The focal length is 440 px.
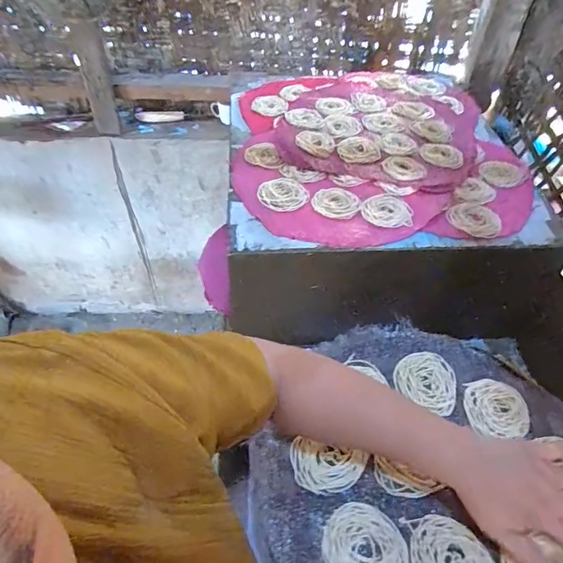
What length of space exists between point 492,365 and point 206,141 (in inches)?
37.19

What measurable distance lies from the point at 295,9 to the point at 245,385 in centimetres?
111.1

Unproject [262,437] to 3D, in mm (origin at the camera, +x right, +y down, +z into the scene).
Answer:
(-20, 164, 460)

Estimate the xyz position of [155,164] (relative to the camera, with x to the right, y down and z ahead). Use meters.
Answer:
(-0.362, -0.335, 1.256)

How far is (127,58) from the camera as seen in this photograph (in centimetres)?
117.6

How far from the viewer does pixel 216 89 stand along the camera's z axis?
1170 millimetres

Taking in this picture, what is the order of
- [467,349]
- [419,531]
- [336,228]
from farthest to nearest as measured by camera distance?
[336,228], [467,349], [419,531]

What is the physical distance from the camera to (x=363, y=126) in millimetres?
849

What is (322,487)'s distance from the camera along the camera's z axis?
43.4cm

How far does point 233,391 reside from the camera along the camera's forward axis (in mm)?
335

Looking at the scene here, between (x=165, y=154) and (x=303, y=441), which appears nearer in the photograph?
(x=303, y=441)

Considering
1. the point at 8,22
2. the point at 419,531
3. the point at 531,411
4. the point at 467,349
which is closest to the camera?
the point at 419,531

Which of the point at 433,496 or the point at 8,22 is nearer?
the point at 433,496

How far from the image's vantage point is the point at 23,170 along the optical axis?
1276 millimetres

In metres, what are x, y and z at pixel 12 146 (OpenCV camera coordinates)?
(-0.746, -0.376, 1.212)

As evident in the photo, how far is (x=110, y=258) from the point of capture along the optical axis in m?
1.52

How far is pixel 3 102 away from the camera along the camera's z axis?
1.21 meters

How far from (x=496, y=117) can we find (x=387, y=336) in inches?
35.77

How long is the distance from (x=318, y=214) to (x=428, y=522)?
0.43m

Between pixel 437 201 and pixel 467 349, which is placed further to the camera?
pixel 437 201

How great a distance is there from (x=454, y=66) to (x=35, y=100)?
1.16 metres

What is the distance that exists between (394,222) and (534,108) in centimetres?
58.3

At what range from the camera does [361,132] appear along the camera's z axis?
82.6 centimetres
